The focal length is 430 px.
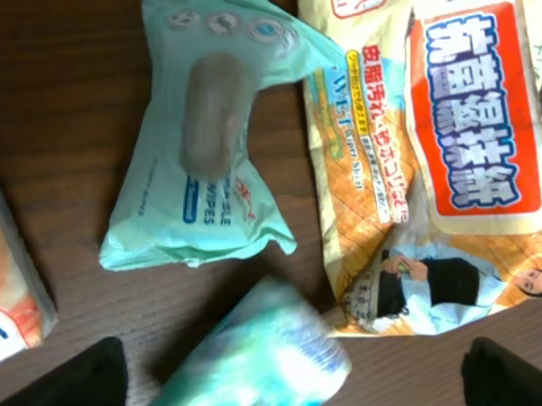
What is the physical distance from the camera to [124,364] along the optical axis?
0.101m

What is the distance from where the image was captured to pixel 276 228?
176mm

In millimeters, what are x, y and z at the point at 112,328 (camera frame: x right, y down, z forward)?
(-67, 53, 183)

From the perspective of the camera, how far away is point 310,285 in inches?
8.35

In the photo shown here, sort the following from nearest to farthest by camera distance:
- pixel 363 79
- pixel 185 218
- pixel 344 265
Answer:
pixel 185 218 → pixel 363 79 → pixel 344 265

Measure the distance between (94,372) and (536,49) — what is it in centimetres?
18.4

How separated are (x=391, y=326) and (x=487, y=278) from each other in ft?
0.143

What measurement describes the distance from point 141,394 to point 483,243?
6.21 inches

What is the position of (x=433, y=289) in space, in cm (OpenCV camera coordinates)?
(6.8, 3.6, 17.6)

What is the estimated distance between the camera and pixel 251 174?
16.8 centimetres

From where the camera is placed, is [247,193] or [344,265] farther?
[344,265]

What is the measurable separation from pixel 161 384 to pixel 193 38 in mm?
145

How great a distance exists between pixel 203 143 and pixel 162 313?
83 mm

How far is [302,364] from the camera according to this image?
173 mm

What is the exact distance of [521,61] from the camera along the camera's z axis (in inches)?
6.21

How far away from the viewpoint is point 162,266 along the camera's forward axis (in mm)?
189

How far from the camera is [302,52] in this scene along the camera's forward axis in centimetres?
16.8

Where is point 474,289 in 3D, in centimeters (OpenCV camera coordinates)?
(8.2, 3.5, 16.8)

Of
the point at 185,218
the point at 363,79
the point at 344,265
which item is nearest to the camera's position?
the point at 185,218

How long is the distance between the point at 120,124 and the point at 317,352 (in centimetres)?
12.6

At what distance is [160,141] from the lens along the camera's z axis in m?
0.159

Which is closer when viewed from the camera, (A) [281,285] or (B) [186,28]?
(B) [186,28]
